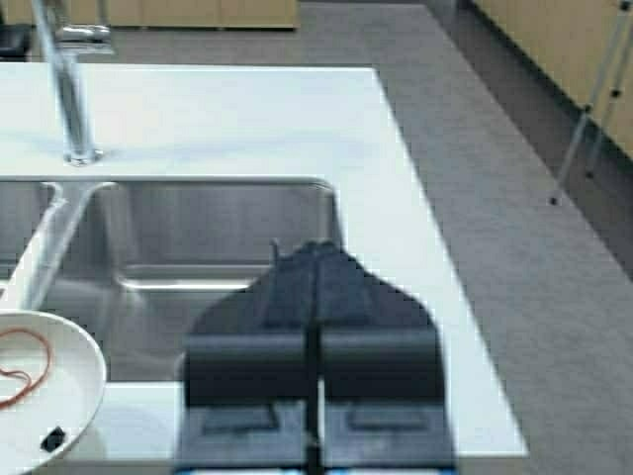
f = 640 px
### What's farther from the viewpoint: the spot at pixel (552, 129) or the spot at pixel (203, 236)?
The spot at pixel (552, 129) lies farther out.

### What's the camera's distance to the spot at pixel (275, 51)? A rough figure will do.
The spot at pixel (275, 51) sits about 146in away.

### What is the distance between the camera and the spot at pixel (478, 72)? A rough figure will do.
138in.

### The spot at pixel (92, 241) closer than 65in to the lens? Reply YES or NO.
YES

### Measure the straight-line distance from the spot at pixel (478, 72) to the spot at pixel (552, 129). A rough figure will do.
Somewhere around 32in.

